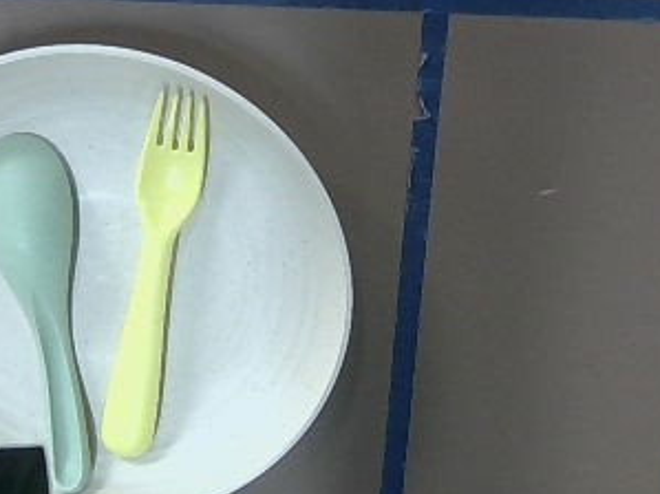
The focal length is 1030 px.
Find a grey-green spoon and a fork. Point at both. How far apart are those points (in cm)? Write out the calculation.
Grey-green spoon: pixel (27, 190), depth ≈ 39.3 cm
Fork: pixel (179, 133), depth ≈ 39.4 cm
Offset across the image ≈ 6.2 cm
Depth offset = 39.4 − 39.3 = 0.1 cm
Distance = √(offset across the image² + depth offset²) = √(6.2² + 0.1²) = 6.2 cm
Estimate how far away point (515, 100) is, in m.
0.398
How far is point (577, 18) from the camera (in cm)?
38.7
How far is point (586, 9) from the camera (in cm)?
38.6
